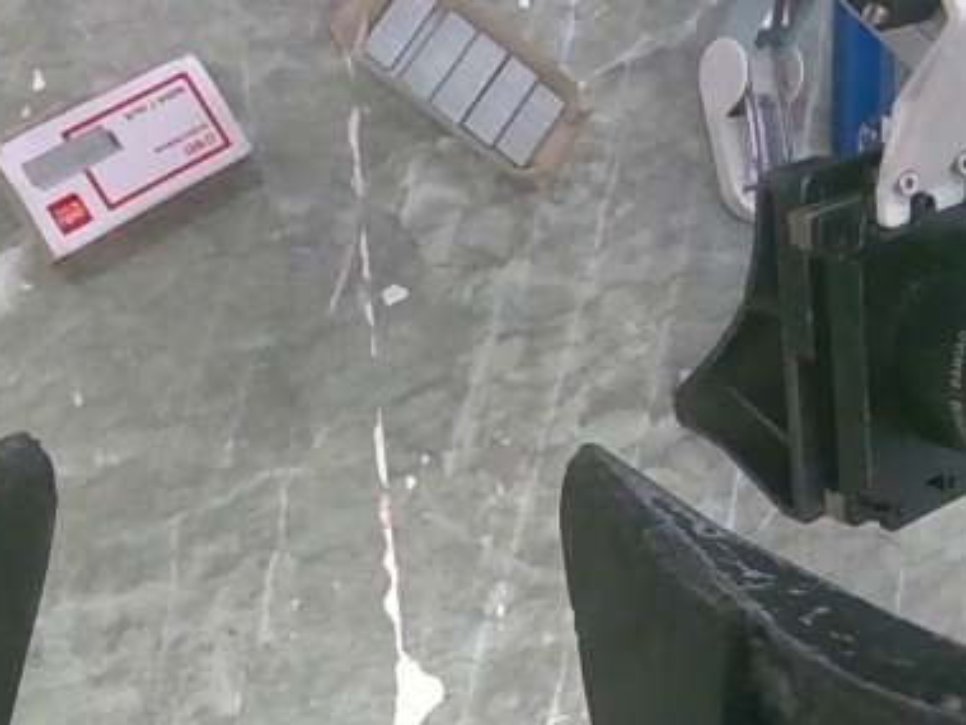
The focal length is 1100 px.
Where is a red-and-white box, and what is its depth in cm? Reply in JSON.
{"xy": [146, 141], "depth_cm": 32.5}
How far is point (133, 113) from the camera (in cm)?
32.6
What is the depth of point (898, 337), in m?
0.272
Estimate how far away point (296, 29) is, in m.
0.364
